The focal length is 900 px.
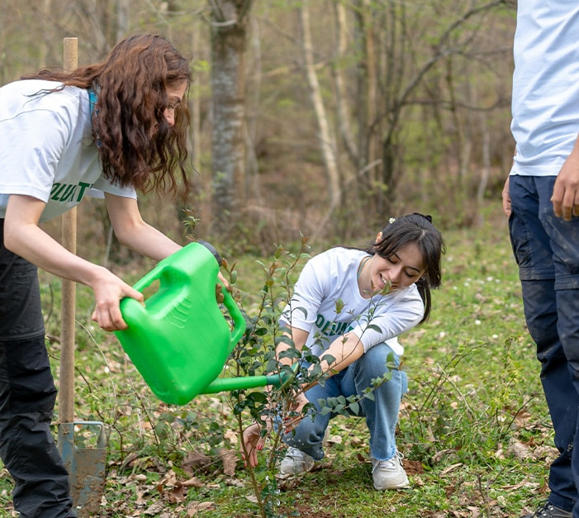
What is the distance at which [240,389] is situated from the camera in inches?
109

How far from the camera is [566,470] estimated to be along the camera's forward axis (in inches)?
110

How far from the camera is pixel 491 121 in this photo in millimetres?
15639

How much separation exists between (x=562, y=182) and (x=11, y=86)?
161 centimetres

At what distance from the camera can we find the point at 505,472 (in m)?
3.40

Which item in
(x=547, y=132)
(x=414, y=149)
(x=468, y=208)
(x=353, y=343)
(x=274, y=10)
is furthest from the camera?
(x=274, y=10)

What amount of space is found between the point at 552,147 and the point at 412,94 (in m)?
11.1

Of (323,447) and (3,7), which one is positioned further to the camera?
(3,7)

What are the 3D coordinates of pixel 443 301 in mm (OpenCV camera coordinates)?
(1116, 310, 6566)

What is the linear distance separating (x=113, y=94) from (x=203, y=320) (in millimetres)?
708

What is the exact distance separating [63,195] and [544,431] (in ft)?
7.23

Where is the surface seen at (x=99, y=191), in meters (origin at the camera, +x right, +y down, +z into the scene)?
(-0.63, -0.23, 3.01)

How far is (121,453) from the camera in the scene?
397 cm

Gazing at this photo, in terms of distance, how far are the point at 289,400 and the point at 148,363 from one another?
1.91ft

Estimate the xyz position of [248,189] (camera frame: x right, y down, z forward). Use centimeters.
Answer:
(-63, -106, 1369)

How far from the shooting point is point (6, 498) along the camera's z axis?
371 cm

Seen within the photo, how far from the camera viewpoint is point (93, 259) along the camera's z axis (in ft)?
32.4

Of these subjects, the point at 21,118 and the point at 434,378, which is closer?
the point at 21,118

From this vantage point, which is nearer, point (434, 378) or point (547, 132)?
point (547, 132)

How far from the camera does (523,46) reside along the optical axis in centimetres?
249

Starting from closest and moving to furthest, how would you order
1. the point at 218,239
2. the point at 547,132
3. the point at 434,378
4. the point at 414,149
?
the point at 547,132 < the point at 434,378 < the point at 218,239 < the point at 414,149

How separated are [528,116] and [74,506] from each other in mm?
2213

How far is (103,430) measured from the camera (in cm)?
352
